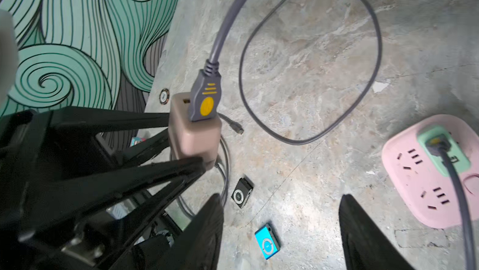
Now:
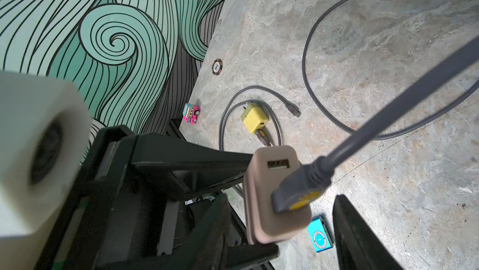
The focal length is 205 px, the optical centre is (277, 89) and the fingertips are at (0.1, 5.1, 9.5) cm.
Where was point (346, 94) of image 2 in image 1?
[279, 107]
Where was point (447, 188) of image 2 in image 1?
[358, 174]
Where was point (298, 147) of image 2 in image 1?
[244, 162]
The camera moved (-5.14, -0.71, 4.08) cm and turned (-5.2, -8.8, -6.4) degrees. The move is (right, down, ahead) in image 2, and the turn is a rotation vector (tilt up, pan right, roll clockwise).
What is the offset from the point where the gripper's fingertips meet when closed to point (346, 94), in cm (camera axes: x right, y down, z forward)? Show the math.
In image 1: (279, 107)
Lens distortion: small
With the camera's turn undone = (279, 107) rotated by (5.2, 8.8, 6.4) degrees = (310, 90)
Disparity in x = 310 − 346 = -36 px
Pixels from centre = 310 − 277 = 33 px
Depth = (focal length × move right − pixels from centre × move ahead) / disparity = (205 × (-5.14) − 33 × 4.08) / (-36) = (-1053.7 − 134.64) / (-36) = -1188.34 / (-36) = 33.0 cm
Right of the camera = (x − centre x) × depth / focal length = (346 − 277) × 33.0 / 205 = 11.1 cm
Down from the camera = (y − centre y) × depth / focal length = (94 − 89) × 33.0 / 205 = 0.8 cm
Offset = (right, down, depth) − fingertips = (11.1, 0.8, 33.0) − (0.1, 5.1, 9.5) = (11.0, -4.3, 23.5) cm
If I closed now, would that point be between the fingertips? no
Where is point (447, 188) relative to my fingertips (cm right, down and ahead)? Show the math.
In image 1: (358, 174)
Lens distortion: small
With the camera's turn undone = (358, 174) rotated by (5.2, 8.8, 6.4) degrees = (384, 169)
Disparity in x = 384 − 447 = -63 px
Pixels from centre = 384 − 277 = 107 px
Depth = (focal length × move right − pixels from centre × move ahead) / disparity = (205 × (-5.14) − 107 × 4.08) / (-63) = (-1053.7 − 436.56) / (-63) = -1490.26 / (-63) = 23.7 cm
Right of the camera ≈ 19.6 cm
Down from the camera ≈ 10.7 cm
Offset = (right, down, depth) − fingertips = (19.6, 10.7, 23.7) − (0.1, 5.1, 9.5) = (19.5, 5.6, 14.2) cm
If I closed now, would that point be between the fingertips? no
